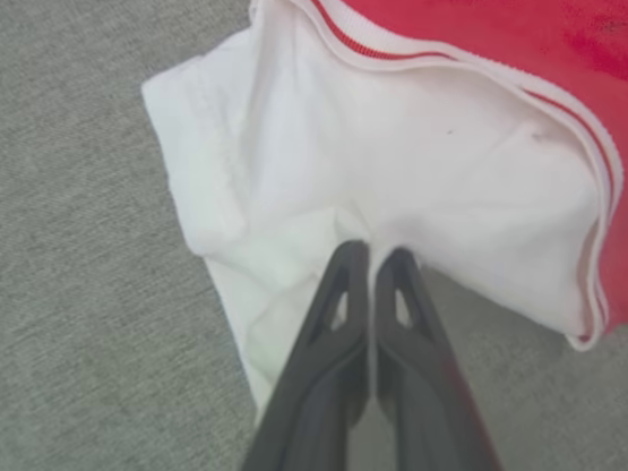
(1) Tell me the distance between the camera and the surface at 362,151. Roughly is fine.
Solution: Approx. 15 centimeters.
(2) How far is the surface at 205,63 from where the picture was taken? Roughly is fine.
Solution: Approx. 16 centimeters.
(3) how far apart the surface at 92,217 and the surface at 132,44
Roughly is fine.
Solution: Approx. 5 centimeters.
